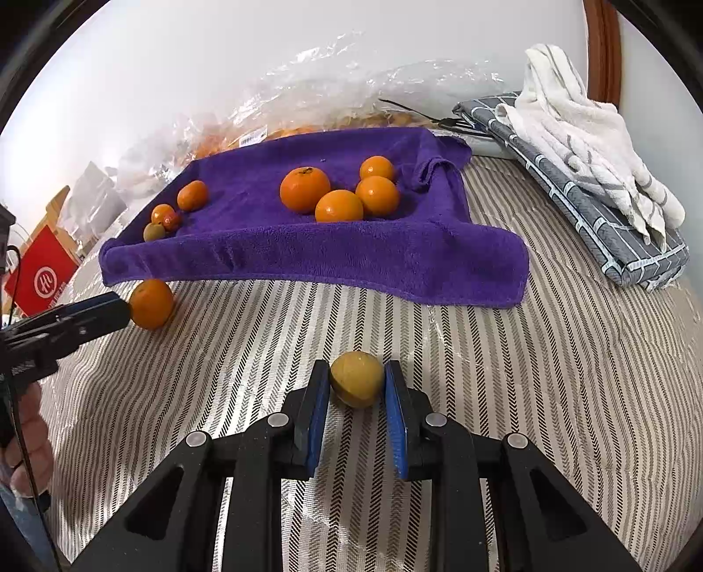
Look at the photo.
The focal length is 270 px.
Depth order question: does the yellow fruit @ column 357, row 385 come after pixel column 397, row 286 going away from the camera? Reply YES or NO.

NO

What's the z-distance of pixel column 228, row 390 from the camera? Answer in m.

Maybe 0.130 m.

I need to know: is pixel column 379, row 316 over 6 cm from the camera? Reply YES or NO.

YES

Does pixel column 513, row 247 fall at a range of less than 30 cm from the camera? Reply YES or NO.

YES

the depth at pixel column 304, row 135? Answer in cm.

The camera is 28.8 cm from pixel column 304, row 135.

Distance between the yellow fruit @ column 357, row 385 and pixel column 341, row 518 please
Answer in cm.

The distance is about 6.0 cm.

